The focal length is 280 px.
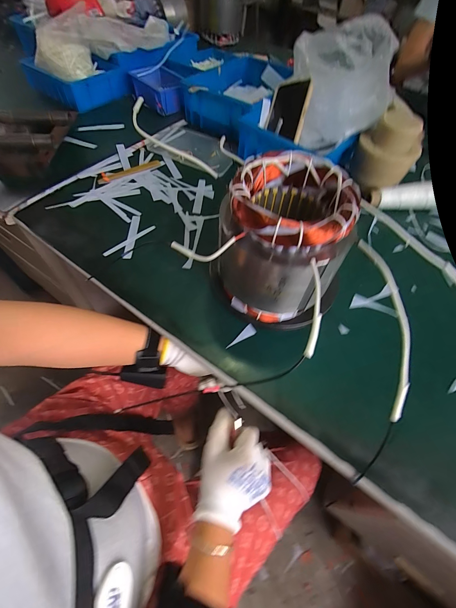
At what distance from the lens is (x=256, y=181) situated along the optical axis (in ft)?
1.020

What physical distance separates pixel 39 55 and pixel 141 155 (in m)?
0.344

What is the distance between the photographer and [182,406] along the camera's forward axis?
79.5 cm

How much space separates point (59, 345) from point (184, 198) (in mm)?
342

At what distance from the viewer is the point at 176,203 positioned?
51.9 centimetres

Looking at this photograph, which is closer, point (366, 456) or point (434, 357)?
point (366, 456)

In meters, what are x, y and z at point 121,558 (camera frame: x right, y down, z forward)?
(-0.109, 0.259, 0.280)

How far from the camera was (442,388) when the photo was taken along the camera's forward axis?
35.8 cm

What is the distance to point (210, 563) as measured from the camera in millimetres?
294

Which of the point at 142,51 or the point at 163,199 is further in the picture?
the point at 142,51

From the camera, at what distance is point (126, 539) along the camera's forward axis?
298 mm

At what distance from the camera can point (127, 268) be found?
0.427 metres

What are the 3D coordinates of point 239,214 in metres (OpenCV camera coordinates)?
(0.012, -0.090, 0.276)

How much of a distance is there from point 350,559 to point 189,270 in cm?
101.2

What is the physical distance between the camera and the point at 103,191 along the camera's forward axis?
52.0cm

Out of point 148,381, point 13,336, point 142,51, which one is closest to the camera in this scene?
point 13,336

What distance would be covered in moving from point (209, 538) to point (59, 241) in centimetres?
46.7

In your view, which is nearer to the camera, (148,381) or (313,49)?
(148,381)

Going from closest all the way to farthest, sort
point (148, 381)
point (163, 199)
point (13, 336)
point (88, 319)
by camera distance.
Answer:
point (13, 336) → point (88, 319) → point (148, 381) → point (163, 199)

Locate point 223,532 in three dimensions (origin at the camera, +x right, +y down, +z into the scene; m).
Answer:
(-0.005, 0.264, 0.318)

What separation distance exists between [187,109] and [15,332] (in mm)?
618

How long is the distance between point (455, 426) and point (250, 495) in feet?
0.862

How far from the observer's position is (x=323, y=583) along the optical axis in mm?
801
